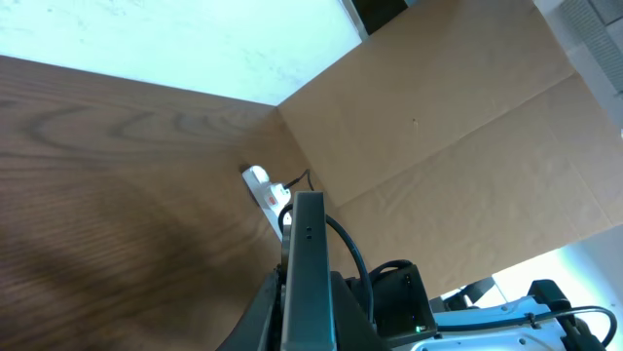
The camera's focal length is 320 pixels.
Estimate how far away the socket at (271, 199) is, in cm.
68.7
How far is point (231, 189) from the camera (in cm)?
62.6
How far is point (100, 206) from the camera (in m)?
0.38
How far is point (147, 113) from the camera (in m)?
0.53
